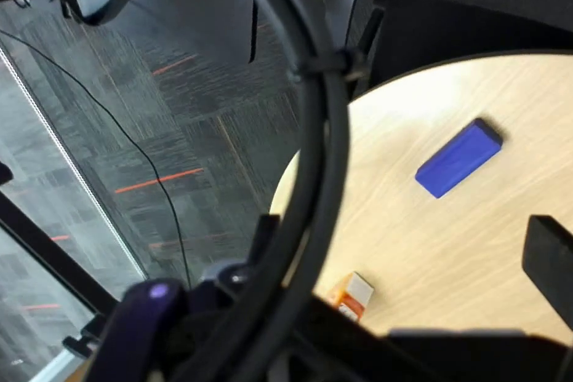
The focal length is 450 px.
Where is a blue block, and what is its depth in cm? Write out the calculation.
Position in the image: (458, 158)
Edge pixels: (425, 188), (493, 129)
Size in the image = √((493 − 425)² + (188 − 129)²) = 90 px
Physical size ≈ 12.6 cm
Distance from the camera = focal length × physical size ÷ size in the image = 450 × 12.6 ÷ 90 = 63.0 cm
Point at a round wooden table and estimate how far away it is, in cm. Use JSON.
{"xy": [535, 198], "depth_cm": 64.3}
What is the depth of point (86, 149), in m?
2.114
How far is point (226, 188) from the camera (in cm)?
191.0
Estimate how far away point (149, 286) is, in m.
0.106
